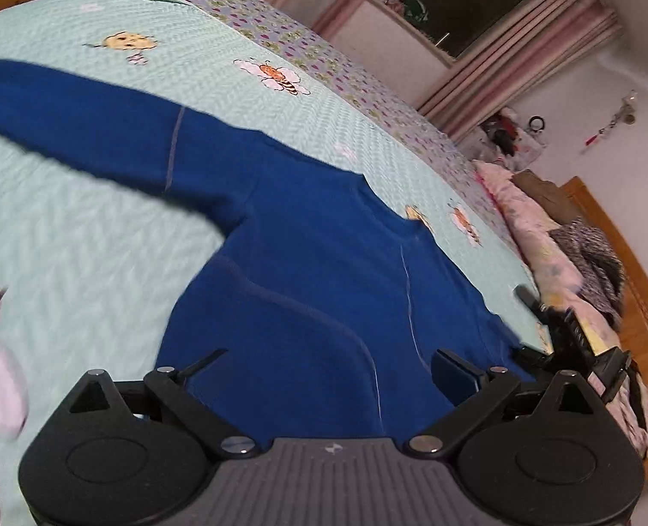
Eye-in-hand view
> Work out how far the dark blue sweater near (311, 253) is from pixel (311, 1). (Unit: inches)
It's about 84.8in.
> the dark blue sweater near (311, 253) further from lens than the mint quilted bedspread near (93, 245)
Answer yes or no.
Yes
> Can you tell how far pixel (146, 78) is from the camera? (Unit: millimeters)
Somewhere near 310mm.
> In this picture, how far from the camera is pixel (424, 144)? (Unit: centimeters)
I'd say 103.2cm.
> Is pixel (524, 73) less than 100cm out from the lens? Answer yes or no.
No
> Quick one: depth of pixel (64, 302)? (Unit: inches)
About 5.8in from the camera.
